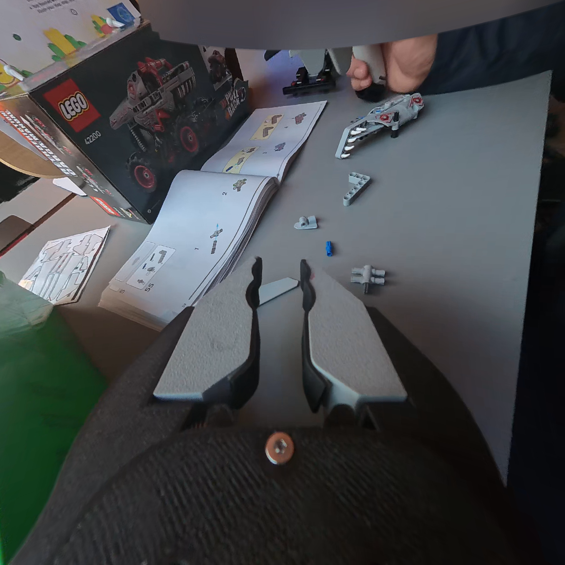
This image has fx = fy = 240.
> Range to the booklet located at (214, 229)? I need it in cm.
It's 25.1 cm away.
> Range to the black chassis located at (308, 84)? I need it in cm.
It's 37.4 cm away.
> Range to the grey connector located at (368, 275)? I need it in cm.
It's 18.2 cm away.
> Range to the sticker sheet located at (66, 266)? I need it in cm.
It's 29.4 cm away.
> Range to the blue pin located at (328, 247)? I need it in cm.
It's 20.7 cm away.
